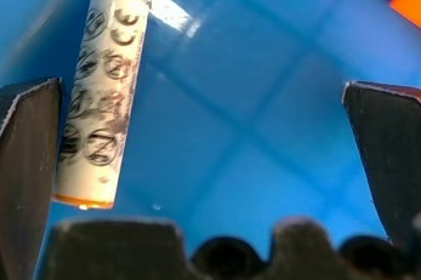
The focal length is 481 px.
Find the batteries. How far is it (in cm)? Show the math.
Location: (99, 97)
Opposite edges: (71, 92), (132, 104)
Span in pixels = √((132 − 71)² + (104 − 92)²) = 62 px
Real span ≈ 1.4 cm
Distance from the camera = focal length × real span / span in pixels = 481 × 1.4 / 62 = 10.9 cm
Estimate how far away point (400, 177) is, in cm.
8.4
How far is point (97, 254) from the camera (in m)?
0.052
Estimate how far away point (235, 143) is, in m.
0.114
